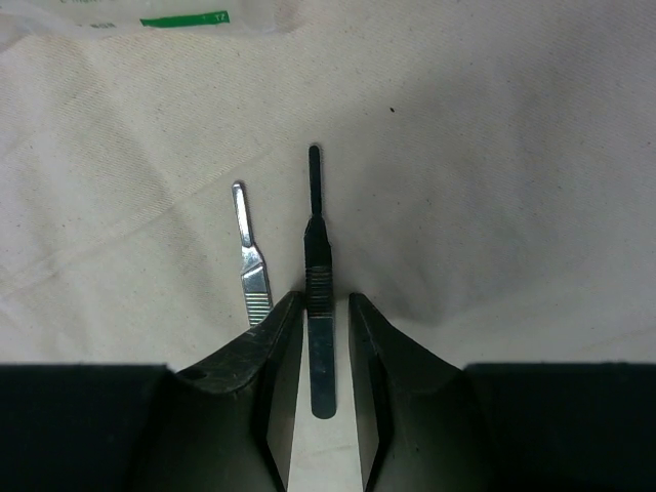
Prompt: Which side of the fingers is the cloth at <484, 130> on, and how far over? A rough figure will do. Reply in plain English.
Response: The sideways correction needed to align the end effector with the cloth at <484, 130> is 5 centimetres to the right.

